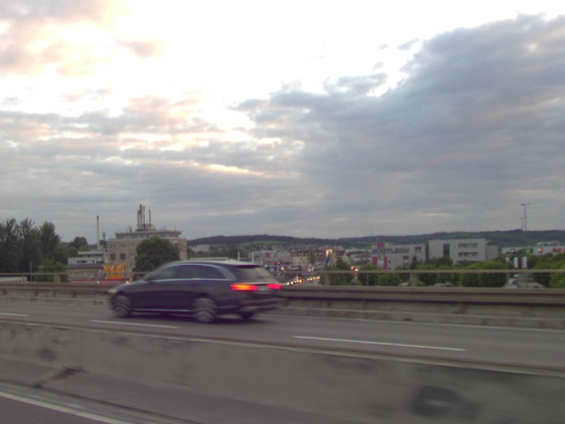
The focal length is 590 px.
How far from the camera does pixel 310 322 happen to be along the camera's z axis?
1412 centimetres

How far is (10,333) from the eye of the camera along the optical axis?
27.8ft

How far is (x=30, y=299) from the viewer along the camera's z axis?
75.1 ft

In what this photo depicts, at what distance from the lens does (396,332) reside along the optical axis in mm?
11717

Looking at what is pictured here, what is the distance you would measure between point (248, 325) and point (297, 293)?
4.20 ft

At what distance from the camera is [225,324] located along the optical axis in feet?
44.3

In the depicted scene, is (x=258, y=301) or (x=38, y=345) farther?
(x=258, y=301)

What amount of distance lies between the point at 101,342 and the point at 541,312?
32.7 ft

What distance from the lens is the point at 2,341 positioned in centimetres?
852

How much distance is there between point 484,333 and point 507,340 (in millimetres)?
1086

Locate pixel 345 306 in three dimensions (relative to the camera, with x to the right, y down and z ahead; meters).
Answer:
(1.62, 2.44, 15.87)

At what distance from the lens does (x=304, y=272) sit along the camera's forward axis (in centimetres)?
1326

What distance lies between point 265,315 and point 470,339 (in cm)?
409

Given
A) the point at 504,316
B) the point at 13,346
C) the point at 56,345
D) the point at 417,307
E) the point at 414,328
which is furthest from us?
the point at 417,307

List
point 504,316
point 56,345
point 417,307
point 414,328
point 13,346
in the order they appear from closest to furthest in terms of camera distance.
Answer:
point 56,345 < point 13,346 < point 414,328 < point 504,316 < point 417,307

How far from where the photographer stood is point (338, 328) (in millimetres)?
12474

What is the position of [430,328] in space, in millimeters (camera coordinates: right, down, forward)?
(3026, 2368, 12734)

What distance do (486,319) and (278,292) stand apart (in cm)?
457

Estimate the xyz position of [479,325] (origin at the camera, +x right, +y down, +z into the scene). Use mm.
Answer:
(4115, 2371, 13204)

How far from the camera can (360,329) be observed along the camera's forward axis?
485 inches

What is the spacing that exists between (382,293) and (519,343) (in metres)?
5.18

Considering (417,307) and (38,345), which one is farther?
(417,307)
